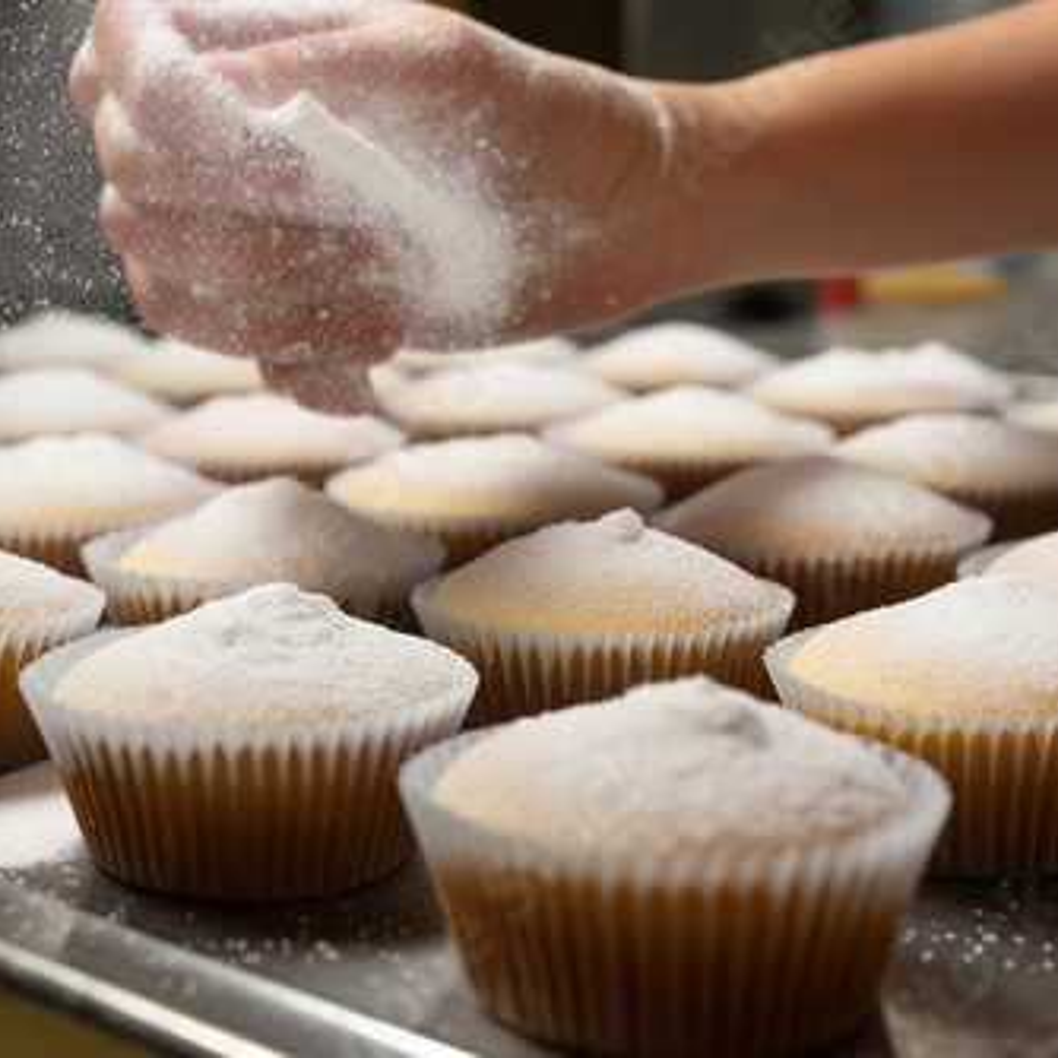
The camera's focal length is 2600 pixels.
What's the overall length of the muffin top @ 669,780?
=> 0.064 metres
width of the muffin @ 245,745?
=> 0.064 metres
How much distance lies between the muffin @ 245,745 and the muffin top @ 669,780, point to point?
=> 0.076 metres
